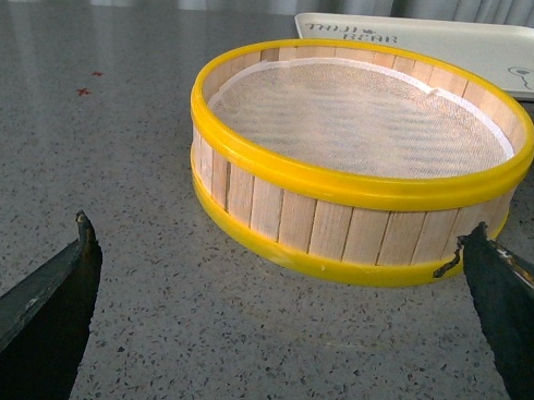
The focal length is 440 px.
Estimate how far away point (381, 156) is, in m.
0.295
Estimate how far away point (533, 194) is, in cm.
31.6
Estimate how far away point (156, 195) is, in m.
0.293
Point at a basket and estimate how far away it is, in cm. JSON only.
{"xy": [323, 221], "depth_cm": 21.9}
